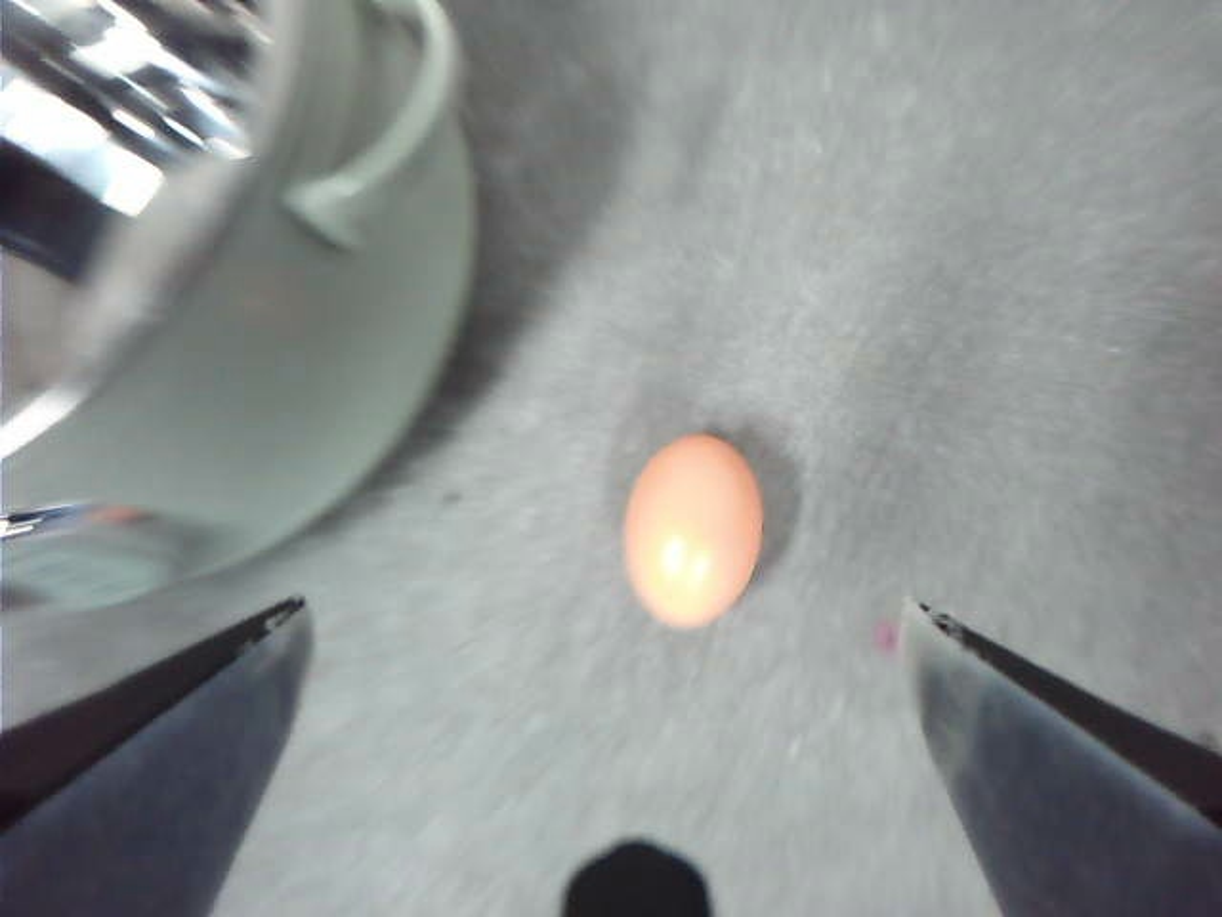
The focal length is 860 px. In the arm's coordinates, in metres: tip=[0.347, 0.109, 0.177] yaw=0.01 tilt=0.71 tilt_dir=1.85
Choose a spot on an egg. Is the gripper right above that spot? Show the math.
Egg: at (694, 520)
Where the gripper would land: (726, 682)
Offset right in the picture ≈ -0.005 m
Offset up in the picture ≈ 0.045 m
Picture right, in the arm's axes = (cos(yaw), sin(yaw)) = (cos(0.01), sin(0.01)) = (1.000, 0.010)
Picture up, in the arm's axes = (-sin(yaw), cos(yaw)) = (-0.010, 1.000)
Move = offset right × picture right + offset up × picture up = -0.005 × (1.000, 0.010) + 0.045 × (-0.010, 1.000) = (-0.005, 0.045) m
Goal = tip + move = (0.347, 0.109) + (-0.005, 0.045) = (0.342, 0.154) m
Length of the move = √((-0.005)² + 0.045²) = 0.045 m
Lined up (within 0.02 m)? 0.045 ≥ 0.02, so no
